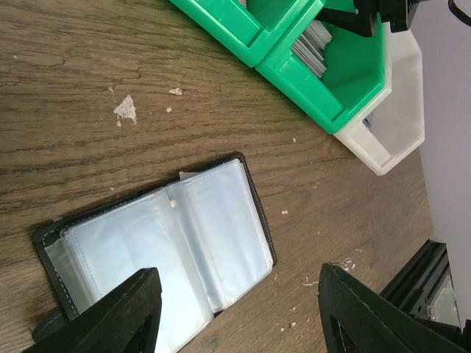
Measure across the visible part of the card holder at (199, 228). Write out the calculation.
Physical span ≈ 9.8 cm
Edges: (136, 193), (192, 337)
Span in the image = √((192 - 136)² + (337 - 193)²) = 155 px
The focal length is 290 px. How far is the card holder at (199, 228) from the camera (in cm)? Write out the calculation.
Distance from the camera = focal length · physical span / span in the image = 290 · 9.8 / 155 = 18.3 cm
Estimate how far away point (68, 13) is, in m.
0.17
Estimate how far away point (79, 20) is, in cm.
17.1
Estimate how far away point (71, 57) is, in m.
0.17
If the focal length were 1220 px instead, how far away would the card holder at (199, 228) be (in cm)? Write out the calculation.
Distance from the camera = focal length · physical span / span in the image = 1220 · 9.8 / 155 = 77.1 cm
